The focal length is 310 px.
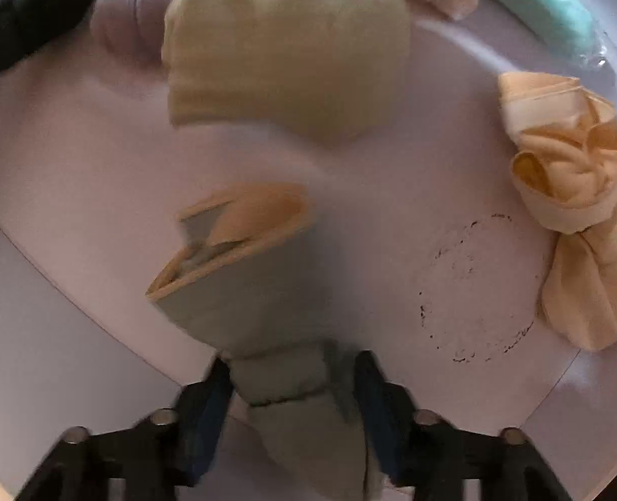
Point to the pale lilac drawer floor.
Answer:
(64, 186)

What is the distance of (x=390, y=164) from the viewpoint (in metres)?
0.121

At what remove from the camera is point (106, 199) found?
127mm

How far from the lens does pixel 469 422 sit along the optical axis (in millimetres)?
139

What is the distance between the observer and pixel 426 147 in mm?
119

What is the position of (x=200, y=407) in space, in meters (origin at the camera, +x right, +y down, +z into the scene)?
(-0.031, 0.045, 0.076)

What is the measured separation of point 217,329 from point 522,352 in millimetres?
155

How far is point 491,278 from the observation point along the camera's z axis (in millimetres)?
127

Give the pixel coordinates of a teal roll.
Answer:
(541, 9)

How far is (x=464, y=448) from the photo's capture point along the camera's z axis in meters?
0.060

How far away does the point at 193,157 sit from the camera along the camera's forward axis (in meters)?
0.124

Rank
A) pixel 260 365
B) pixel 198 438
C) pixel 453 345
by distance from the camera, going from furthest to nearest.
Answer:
pixel 453 345 → pixel 260 365 → pixel 198 438

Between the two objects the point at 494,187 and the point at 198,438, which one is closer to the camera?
the point at 198,438

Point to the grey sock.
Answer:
(260, 321)

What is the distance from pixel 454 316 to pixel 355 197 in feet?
0.235

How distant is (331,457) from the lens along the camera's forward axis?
0.092 meters

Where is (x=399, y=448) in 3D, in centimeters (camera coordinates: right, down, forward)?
(2.4, 4.9, 6.3)

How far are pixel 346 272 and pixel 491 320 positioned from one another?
3.09 inches

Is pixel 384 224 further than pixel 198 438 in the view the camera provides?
Yes
